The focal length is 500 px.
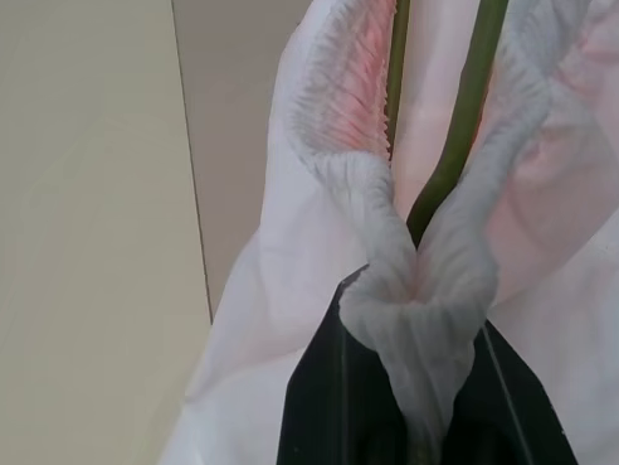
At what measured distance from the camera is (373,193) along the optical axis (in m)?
0.075

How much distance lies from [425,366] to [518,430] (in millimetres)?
13

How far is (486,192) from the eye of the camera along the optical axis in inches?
2.82

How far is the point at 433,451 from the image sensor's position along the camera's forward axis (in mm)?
60

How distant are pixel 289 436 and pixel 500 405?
0.082 feet

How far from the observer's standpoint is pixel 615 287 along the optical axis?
15.8 centimetres

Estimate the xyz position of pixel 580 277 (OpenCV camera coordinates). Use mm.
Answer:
(88, 15, 154)

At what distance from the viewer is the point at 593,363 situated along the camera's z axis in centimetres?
15.9

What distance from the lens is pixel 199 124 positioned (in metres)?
0.298

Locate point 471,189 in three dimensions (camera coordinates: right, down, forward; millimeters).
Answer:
(24, -6, 72)

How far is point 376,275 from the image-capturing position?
68mm

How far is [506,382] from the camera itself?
0.059 meters

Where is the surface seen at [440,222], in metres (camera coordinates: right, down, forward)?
(0.019, -0.001, 0.069)

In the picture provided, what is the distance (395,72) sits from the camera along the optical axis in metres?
0.135
